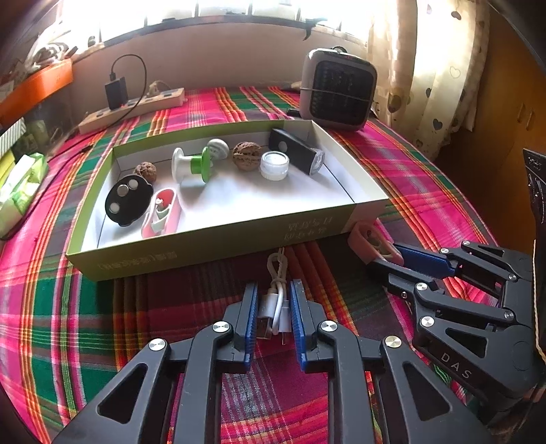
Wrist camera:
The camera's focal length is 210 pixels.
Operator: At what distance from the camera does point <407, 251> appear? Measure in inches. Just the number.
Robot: 5.3
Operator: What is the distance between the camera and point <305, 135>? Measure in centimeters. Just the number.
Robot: 24.1
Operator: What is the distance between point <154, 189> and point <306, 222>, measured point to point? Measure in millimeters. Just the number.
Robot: 145
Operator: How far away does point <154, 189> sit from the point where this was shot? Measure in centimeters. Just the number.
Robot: 17.6
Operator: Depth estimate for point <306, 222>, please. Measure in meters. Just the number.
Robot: 0.134
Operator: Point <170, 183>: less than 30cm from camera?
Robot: yes
